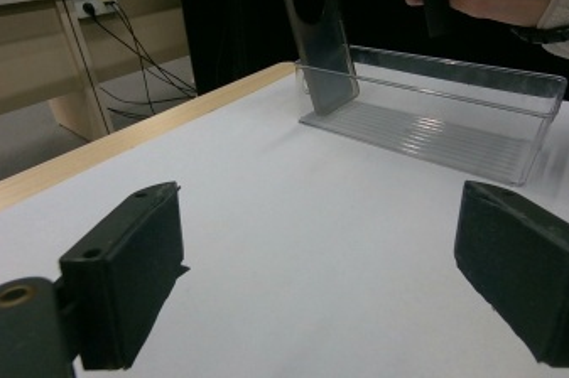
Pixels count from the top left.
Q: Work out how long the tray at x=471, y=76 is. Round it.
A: I'd guess 24 cm.
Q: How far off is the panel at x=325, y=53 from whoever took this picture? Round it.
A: The panel at x=325, y=53 sits about 42 cm away.
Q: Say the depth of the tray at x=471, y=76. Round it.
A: I'd estimate 38 cm.
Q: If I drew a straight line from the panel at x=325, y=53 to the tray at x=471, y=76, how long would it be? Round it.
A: Best guess: 16 cm.
